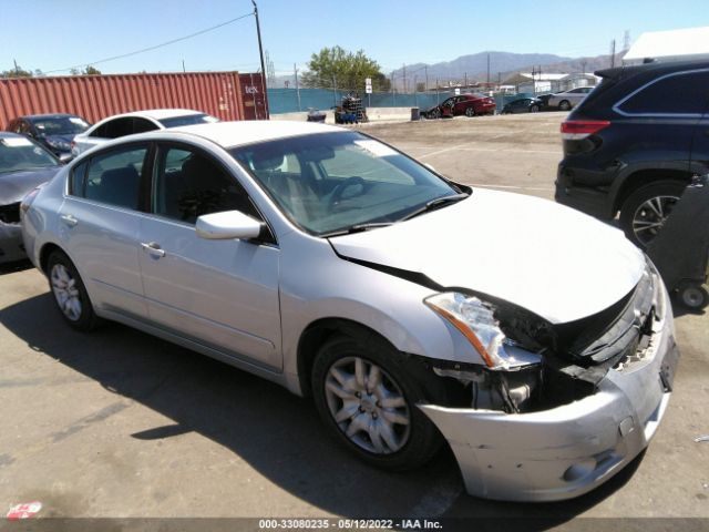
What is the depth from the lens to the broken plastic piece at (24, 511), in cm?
272.2
